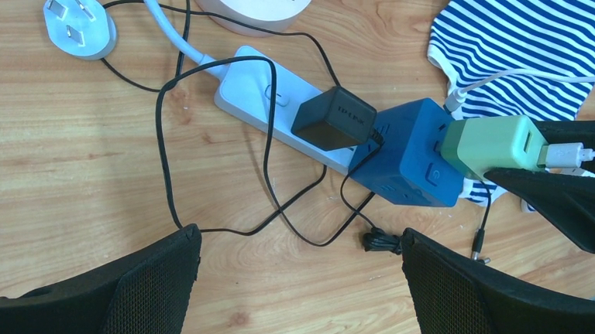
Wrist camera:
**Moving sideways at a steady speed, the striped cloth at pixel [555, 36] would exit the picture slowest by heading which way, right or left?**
left

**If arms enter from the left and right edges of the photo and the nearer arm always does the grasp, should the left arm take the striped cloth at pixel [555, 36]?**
no

